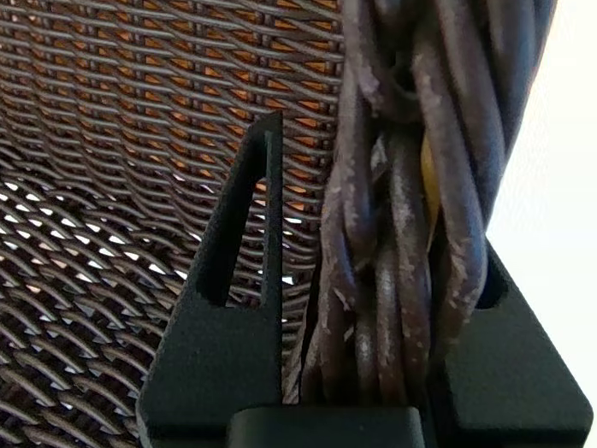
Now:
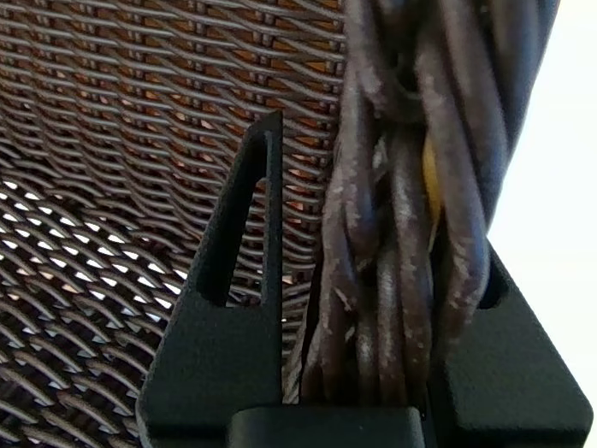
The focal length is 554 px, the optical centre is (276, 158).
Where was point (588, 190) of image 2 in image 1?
[582, 157]
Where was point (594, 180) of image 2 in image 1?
[587, 148]
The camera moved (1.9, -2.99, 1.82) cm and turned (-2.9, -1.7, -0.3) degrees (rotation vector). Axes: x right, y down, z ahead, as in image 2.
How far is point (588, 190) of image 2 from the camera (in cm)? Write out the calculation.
In image 1: (582, 157)
Lens distortion: small
Without the rotation = (582, 157) rotated by (2.9, 1.7, 0.3) degrees = (604, 130)
Shift in y = 130 - 190 = -60 px
Pixels from centre = 130 - 158 = -28 px
Depth = (focal length * move down - pixels from centre * move ahead) / shift = (554 * (-2.99) - (-28) * 1.82) / (-60) = (-1656.46 - (-50.96)) / (-60) = -1605.5 / (-60) = 26.8 cm
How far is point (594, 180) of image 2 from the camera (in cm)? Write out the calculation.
In image 1: (587, 148)
Lens distortion: small
Without the rotation = (587, 148) rotated by (2.9, 1.7, 0.3) degrees = (610, 121)
Shift in y = 121 - 180 = -59 px
Pixels from centre = 121 - 158 = -37 px
Depth = (focal length * move down - pixels from centre * move ahead) / shift = (554 * (-2.99) - (-37) * 1.82) / (-59) = (-1656.46 - (-67.34)) / (-59) = -1589.12 / (-59) = 26.9 cm
